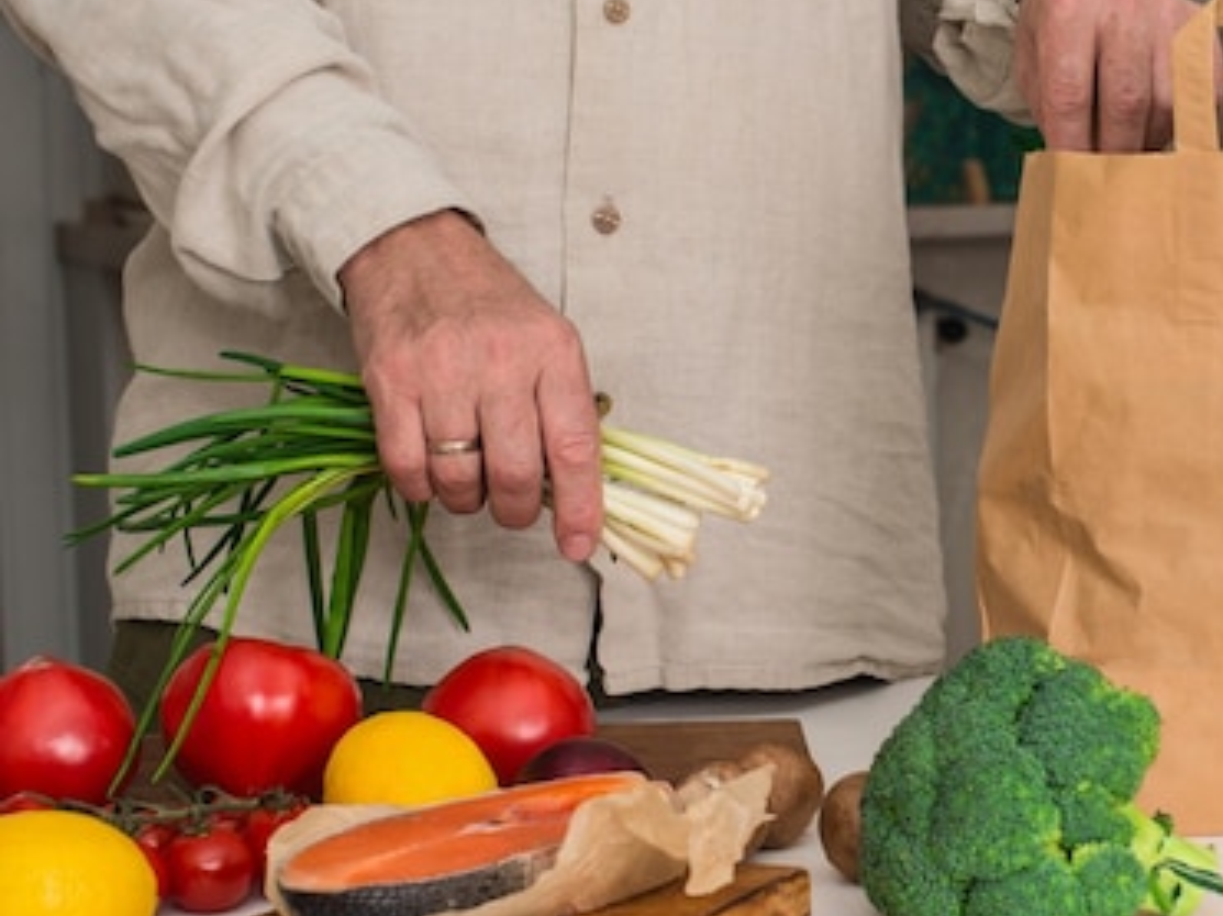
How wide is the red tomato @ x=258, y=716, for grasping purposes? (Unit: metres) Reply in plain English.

Somewhere near 0.09 m.

